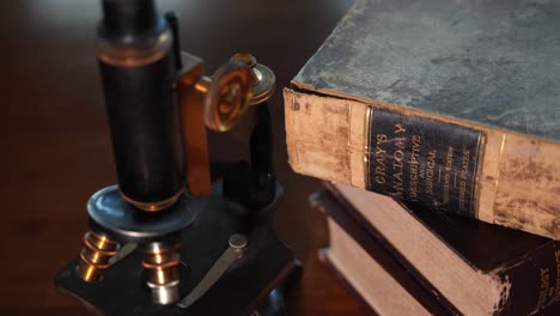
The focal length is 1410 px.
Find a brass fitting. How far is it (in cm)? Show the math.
Location: (96, 256)
Opposite edges: (86, 280), (104, 235)
Size in the image = √((104 - 86)² + (280 - 235)²) = 48 px
Actual size ≈ 2.6 cm
Depth = focal length · actual size / size in the image = 1410 · 2.6 / 48 = 76.4 cm
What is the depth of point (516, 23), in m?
0.857
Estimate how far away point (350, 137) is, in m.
0.808
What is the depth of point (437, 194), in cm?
80.1
